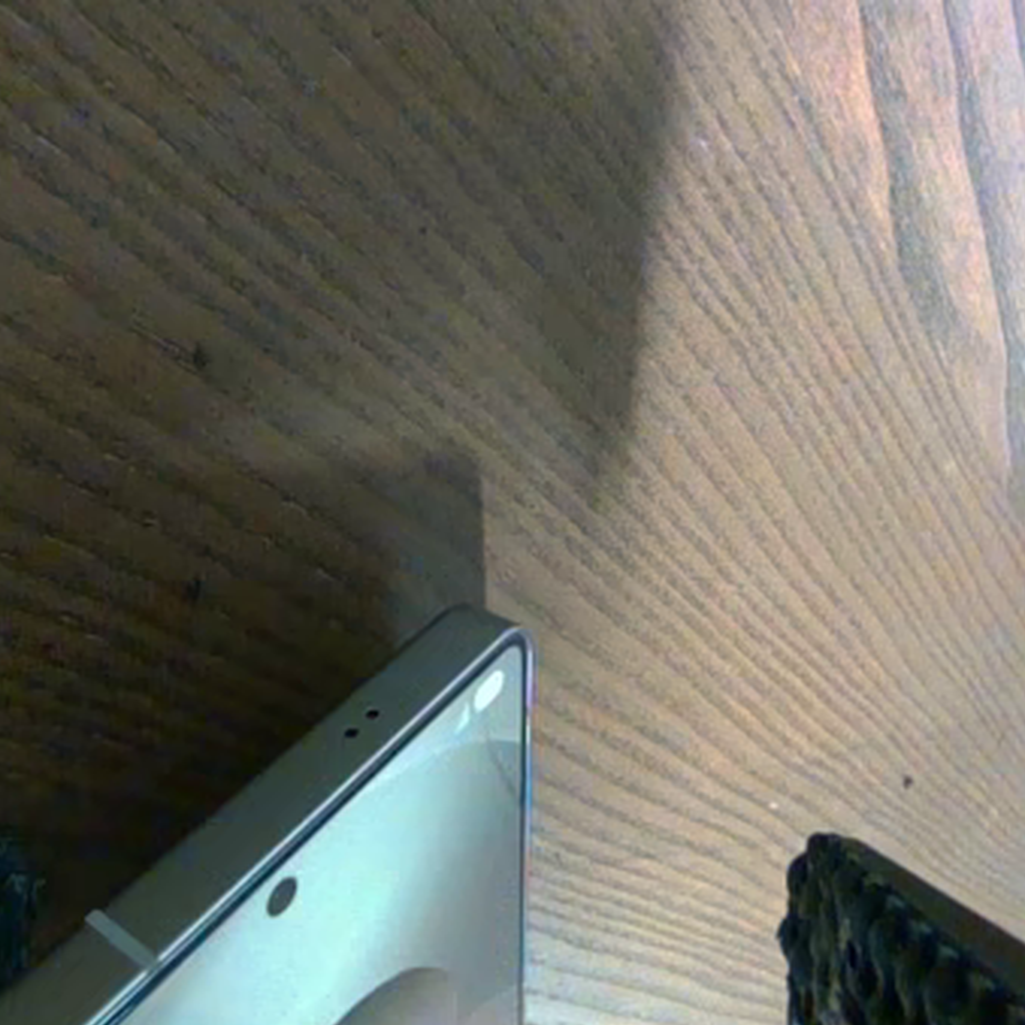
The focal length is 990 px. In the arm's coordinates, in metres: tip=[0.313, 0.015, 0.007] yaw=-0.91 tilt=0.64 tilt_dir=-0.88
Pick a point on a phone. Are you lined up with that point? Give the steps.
Phone: pixel (300, 963)
Where the gripper would land if lowered vertically: (380, 874)
Gap right in the image ≈ -0.011 m
Gap up in the image ≈ -0.003 m
Image right, in the arm's axes = (cos(yaw), sin(yaw)) = (cos(-0.91), sin(-0.91)) = (0.614, -0.790)
Image up, in the arm's axes = (-sin(yaw), cos(yaw)) = (0.790, 0.614)
Move = gap right · image right + gap up · image up = -0.011 · (0.614, -0.790) + (-0.003) · (0.790, 0.614) = (-0.009, 0.007) m
Target = tip + move = (0.313, 0.015) + (-0.009, 0.007) = (0.304, 0.022) m
Distance to move = √((-0.009)² + 0.007²) = 0.011 m
Lined up (within 0.02 m)? 0.011 < 0.02, so yes
